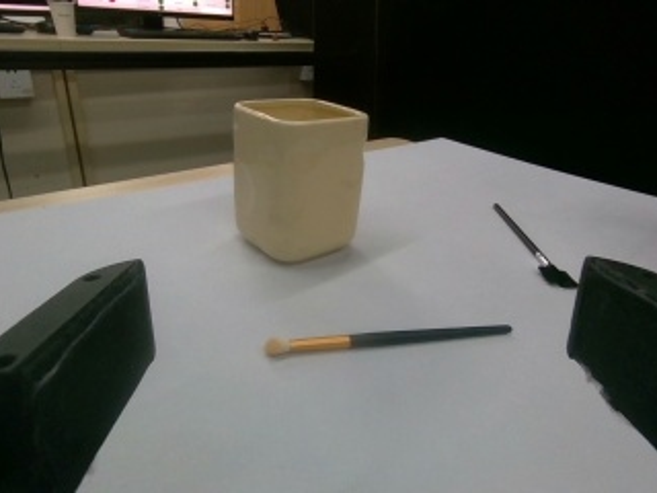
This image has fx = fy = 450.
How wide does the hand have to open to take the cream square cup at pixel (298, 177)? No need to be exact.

10cm

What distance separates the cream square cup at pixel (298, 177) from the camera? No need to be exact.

30cm

